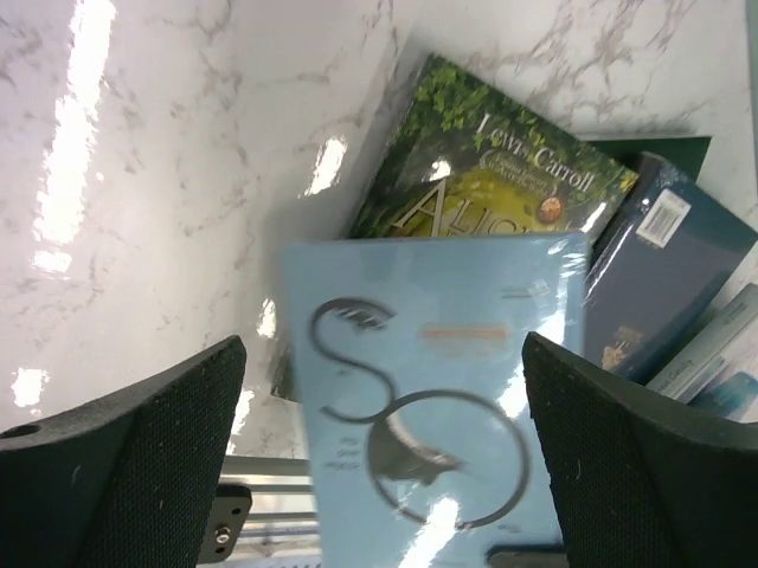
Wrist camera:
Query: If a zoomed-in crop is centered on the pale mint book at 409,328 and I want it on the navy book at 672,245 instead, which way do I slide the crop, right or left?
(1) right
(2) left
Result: 1
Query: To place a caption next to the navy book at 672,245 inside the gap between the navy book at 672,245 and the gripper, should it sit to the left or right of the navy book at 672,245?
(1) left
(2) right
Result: 1
